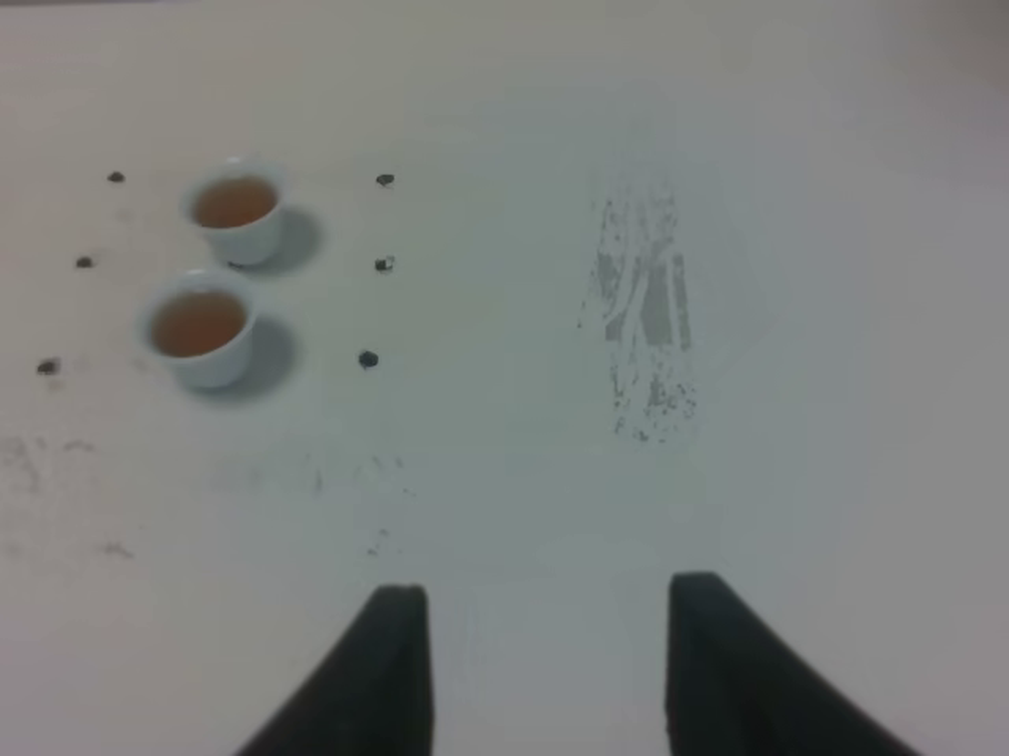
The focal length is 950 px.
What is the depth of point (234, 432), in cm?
45.7
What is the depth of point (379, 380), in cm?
47.3
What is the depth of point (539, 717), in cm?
36.6
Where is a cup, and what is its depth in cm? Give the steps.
Position in the image: (197, 322)
Opposite edges: (166, 285), (247, 366)
Size in the image = √((247 − 166)² + (366 − 285)²) = 115 px
True size ≈ 5.4 cm
Depth = focal length × true size / size in the image = 950 × 5.4 / 115 = 44.6 cm
